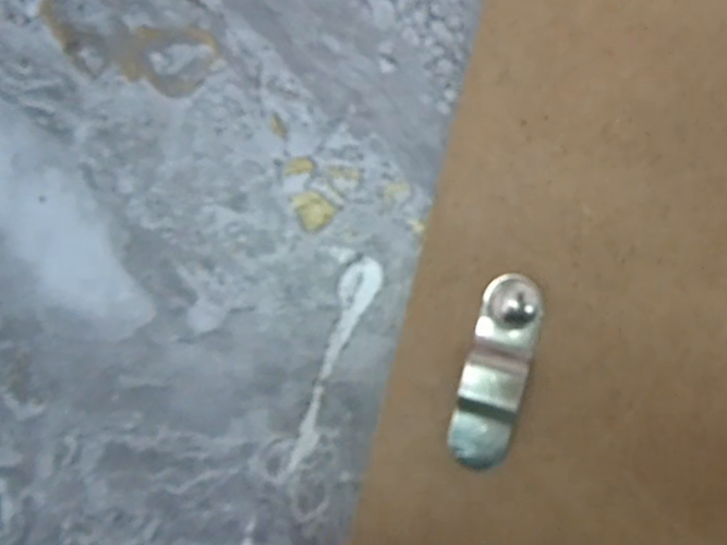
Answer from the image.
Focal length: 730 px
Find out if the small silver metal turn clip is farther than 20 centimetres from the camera no
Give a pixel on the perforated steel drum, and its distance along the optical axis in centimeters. I'd need a view that shows the perforated steel drum, and this one doesn't.
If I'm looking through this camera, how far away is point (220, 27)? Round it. 10 centimetres
